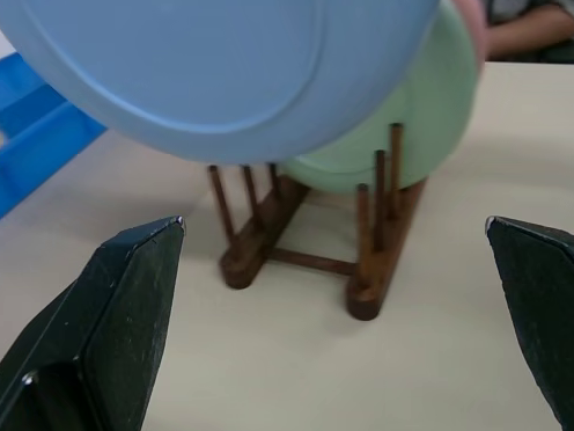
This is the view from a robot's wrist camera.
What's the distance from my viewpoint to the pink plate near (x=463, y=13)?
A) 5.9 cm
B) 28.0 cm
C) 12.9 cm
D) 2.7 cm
B
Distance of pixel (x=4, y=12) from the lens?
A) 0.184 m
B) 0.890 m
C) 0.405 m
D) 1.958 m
A
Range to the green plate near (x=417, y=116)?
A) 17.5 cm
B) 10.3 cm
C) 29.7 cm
C
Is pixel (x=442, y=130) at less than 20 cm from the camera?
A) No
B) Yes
A
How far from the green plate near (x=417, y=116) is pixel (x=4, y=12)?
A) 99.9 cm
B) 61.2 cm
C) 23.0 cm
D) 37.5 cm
C
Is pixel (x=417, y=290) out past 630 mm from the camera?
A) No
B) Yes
A
